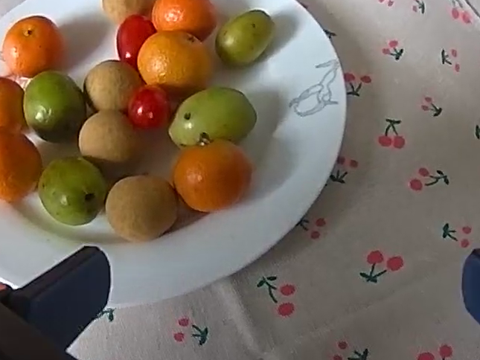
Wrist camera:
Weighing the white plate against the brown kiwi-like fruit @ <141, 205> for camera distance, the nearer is the brown kiwi-like fruit.
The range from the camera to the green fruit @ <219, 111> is 229 millimetres.
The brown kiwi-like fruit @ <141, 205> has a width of 29 millimetres.
